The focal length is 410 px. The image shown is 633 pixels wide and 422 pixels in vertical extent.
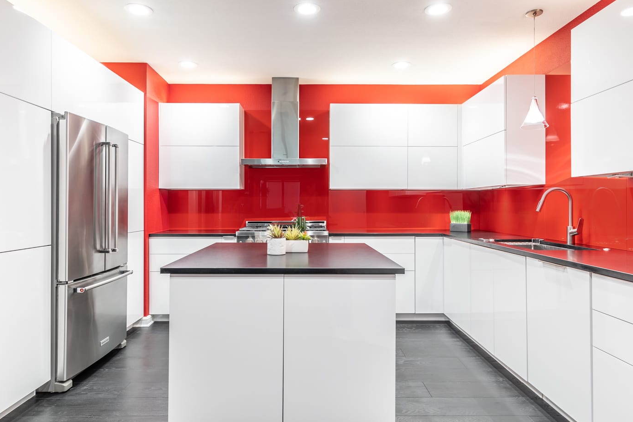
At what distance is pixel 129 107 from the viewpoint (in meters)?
3.70

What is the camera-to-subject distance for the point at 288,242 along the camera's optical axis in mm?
2501

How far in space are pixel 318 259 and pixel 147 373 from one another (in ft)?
5.56

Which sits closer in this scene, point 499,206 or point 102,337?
point 102,337

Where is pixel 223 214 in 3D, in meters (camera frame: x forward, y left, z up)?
(4.91, 1.13, -0.04)

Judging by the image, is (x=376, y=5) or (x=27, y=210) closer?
(x=27, y=210)

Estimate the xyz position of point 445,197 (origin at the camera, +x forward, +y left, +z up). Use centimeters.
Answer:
(507, -156, 17)

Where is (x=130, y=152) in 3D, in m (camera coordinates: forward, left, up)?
(3.71, 1.73, 0.54)

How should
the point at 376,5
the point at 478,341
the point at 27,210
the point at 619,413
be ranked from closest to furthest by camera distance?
the point at 619,413 < the point at 27,210 < the point at 376,5 < the point at 478,341

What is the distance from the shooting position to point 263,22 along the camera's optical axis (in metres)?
3.14

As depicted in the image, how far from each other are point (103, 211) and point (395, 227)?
326 cm

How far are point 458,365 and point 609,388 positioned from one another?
136 cm

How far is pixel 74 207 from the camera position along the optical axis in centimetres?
264

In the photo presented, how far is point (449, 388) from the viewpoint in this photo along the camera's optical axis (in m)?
2.80

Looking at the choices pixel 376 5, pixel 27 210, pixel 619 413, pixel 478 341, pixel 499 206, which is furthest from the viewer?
pixel 499 206

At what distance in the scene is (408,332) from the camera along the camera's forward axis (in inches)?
160

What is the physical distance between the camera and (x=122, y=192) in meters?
3.37

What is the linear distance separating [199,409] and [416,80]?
4.11 meters

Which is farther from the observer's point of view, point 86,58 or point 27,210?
point 86,58

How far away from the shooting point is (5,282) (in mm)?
2183

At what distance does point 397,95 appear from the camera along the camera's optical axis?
16.3 ft

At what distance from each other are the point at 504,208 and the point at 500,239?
76cm

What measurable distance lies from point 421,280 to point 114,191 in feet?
10.1
